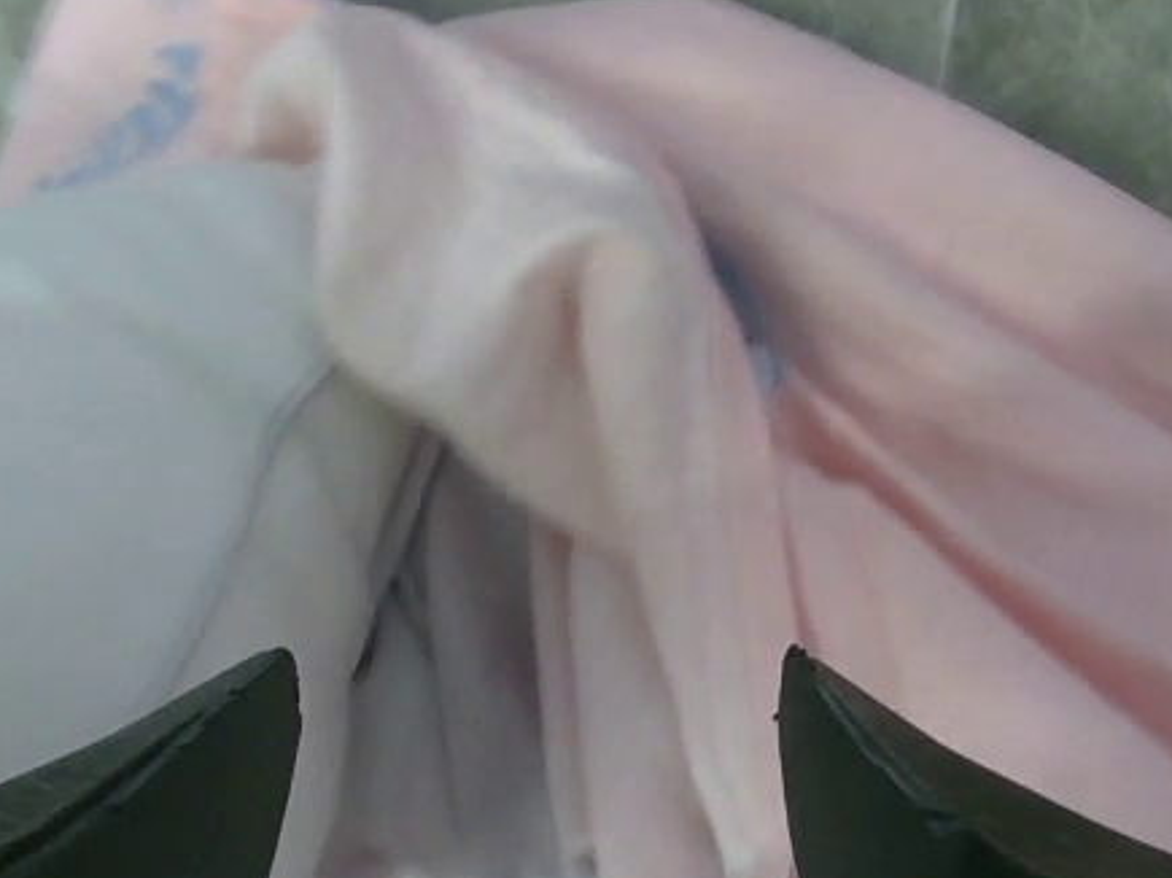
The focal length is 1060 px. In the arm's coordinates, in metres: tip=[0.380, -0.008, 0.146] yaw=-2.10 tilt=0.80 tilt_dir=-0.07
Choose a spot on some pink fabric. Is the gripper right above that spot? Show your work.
Pink fabric: pixel (1068, 486)
Going straight down, the gripper lands at: (650, 609)
Offset right in the picture ≈ 0.066 m
Offset up in the picture ≈ 0.021 m
Picture right, in the arm's axes = (cos(yaw), sin(yaw)) = (cos(-2.10), sin(-2.10)) = (-0.505, -0.863)
Picture up, in the arm's axes = (-sin(yaw), cos(yaw)) = (0.863, -0.505)
Move = offset right × picture right + offset up × picture up = 0.066 × (-0.505, -0.863) + 0.021 × (0.863, -0.505) = (-0.015, -0.068) m
Goal = tip + move = (0.380, -0.008) + (-0.015, -0.068) = (0.365, -0.076) m
Length of the move = √((-0.015)² + (-0.068)²) = 0.070 m
Lined up (within 0.02 m)? 0.070 ≥ 0.02, so no
